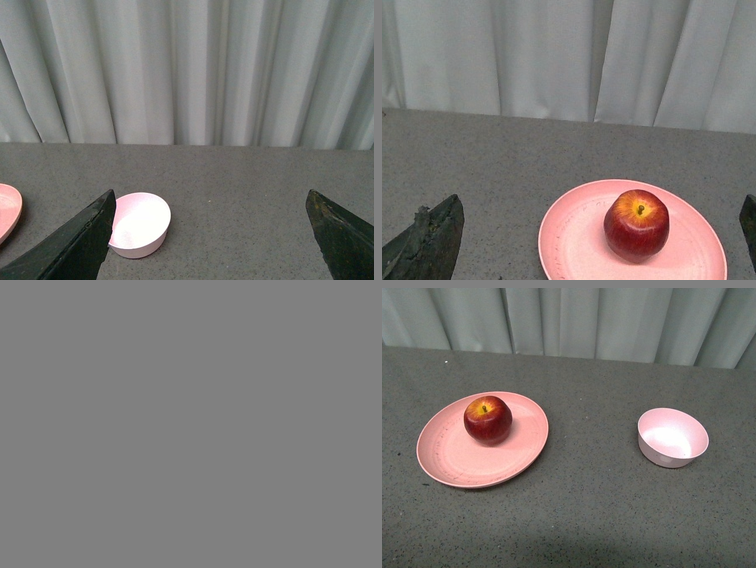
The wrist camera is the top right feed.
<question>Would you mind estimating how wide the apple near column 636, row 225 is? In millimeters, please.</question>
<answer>75</answer>
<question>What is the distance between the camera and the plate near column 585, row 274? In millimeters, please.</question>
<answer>395</answer>
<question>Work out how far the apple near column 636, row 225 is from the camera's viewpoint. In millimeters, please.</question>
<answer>379</answer>
